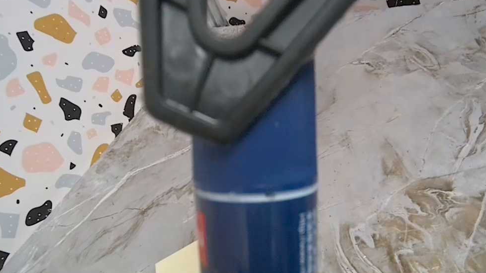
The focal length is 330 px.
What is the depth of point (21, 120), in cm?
54.1
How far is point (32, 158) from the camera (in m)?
0.561
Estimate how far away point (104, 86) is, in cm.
64.2
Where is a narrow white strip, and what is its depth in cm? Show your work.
Location: (282, 196)
Edge pixels: (198, 197), (315, 192)
Span in the image = sqrt((315 - 198)^2 + (197 - 192)^2) = 117 px
True span ≈ 2.1 cm
Depth = focal length * true span / span in the image = 330 * 2.1 / 117 = 5.9 cm
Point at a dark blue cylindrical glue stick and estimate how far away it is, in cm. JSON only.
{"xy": [245, 194], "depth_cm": 5.7}
